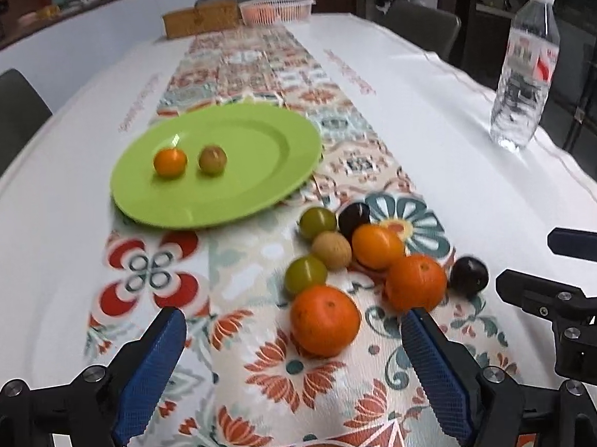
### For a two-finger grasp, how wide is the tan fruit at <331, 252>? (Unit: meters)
0.028 m

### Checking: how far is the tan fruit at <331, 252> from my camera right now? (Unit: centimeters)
20.8 cm

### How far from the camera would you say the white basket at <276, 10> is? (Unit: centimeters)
86.3 cm

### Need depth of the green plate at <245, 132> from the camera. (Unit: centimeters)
35.1 cm

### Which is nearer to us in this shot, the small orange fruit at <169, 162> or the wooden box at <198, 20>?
The small orange fruit

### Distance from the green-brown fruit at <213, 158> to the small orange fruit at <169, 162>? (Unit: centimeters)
4.7 cm

